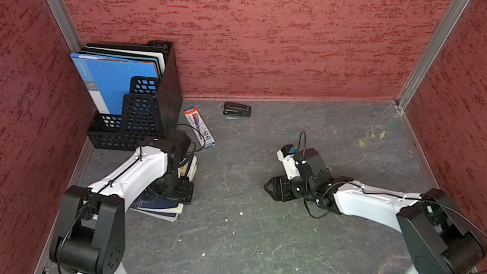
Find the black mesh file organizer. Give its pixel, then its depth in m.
(153, 105), 0.882 m
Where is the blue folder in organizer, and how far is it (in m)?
(108, 80), 0.940 m
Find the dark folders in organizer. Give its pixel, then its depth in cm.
(115, 50), 92.6 cm
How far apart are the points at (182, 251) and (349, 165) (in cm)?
59.7
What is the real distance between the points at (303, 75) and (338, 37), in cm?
18.5
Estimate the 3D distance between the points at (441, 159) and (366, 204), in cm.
62.2
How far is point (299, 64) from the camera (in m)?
1.126
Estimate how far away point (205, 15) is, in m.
0.982
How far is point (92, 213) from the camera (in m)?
0.511
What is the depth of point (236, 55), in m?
1.100
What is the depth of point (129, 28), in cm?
102.6
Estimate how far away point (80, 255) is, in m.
0.470
